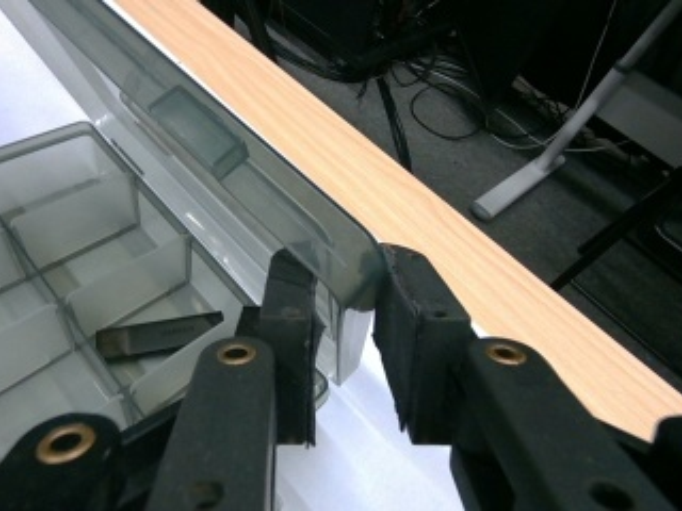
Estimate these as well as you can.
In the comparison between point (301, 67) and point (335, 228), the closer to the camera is point (335, 228).
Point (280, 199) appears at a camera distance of 0.09m.
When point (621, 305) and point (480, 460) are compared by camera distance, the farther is point (621, 305).
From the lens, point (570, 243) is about 1.43m away.
